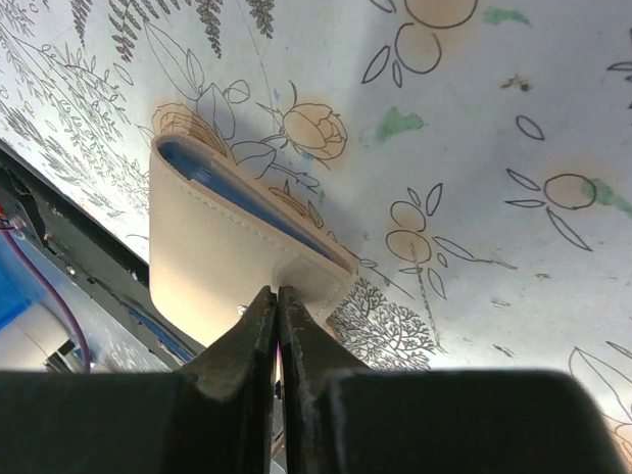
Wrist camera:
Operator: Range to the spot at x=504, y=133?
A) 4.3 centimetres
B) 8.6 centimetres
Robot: B)
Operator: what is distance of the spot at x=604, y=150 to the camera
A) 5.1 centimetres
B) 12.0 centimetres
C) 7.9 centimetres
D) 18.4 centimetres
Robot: C)
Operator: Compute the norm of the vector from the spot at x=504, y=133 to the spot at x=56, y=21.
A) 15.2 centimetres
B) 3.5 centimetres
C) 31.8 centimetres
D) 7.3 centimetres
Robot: A)
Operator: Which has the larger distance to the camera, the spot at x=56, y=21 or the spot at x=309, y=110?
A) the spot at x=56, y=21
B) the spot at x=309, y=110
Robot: A)
